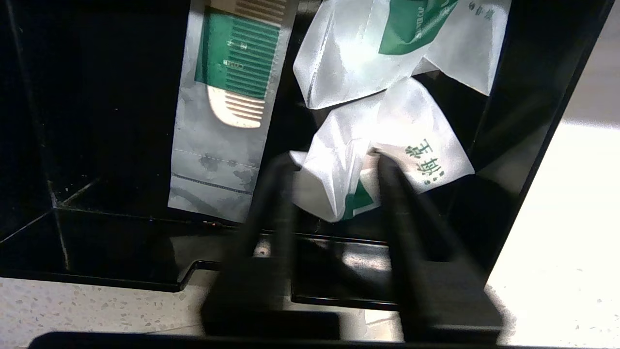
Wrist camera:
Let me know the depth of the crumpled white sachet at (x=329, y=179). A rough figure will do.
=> Around 11 centimetres.
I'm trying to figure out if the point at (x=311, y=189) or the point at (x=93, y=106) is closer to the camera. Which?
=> The point at (x=311, y=189).
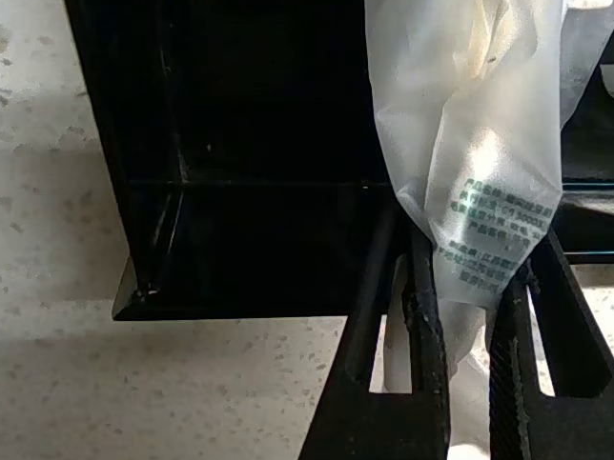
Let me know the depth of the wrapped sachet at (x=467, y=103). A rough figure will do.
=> Around 10 centimetres.
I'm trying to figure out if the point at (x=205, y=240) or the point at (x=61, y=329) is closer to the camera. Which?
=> The point at (x=205, y=240).
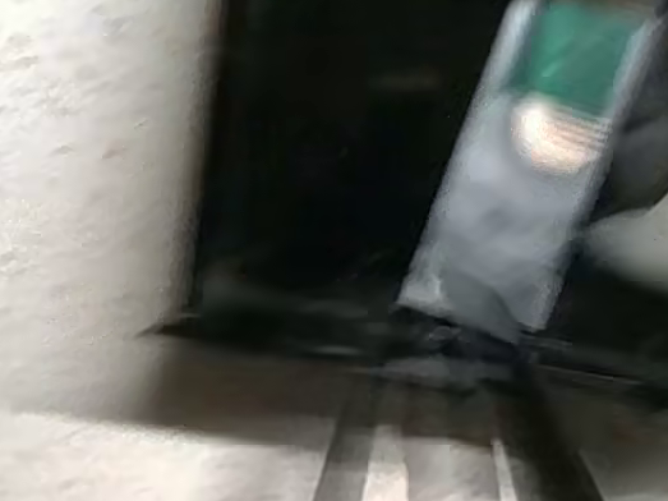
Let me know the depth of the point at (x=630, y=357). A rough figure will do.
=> Around 24 centimetres.
